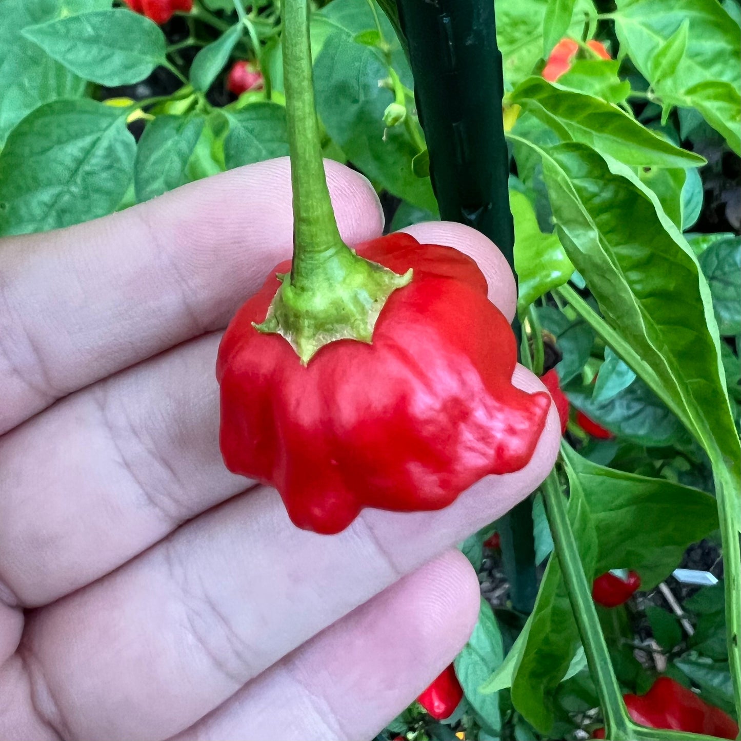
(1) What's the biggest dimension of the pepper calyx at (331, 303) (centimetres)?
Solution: 2.3
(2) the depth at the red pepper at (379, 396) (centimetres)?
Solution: 14.7
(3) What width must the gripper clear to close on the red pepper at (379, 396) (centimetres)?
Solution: 4.3
